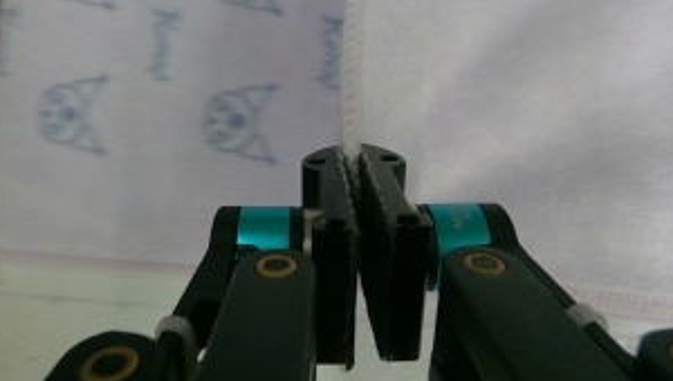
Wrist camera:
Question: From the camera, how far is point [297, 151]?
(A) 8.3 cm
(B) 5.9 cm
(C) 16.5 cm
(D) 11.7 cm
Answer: (C) 16.5 cm

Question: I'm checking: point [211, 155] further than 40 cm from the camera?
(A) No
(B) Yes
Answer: (A) No

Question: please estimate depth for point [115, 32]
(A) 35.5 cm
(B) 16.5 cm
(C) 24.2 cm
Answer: (B) 16.5 cm

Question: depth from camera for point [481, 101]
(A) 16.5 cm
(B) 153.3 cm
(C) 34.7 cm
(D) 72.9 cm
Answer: (A) 16.5 cm

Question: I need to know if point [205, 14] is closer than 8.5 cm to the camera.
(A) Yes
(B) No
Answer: (B) No

